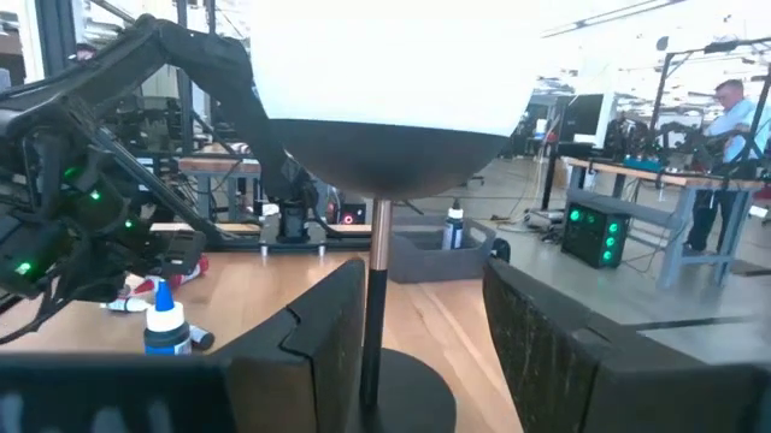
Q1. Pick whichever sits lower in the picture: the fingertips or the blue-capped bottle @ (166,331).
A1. The blue-capped bottle @ (166,331).

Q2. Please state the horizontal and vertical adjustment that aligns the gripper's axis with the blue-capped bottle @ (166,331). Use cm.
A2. Left: 19.5cm and down: 14.9cm.

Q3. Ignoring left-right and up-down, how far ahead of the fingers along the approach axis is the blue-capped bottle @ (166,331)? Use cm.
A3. Approximately 17.2cm.

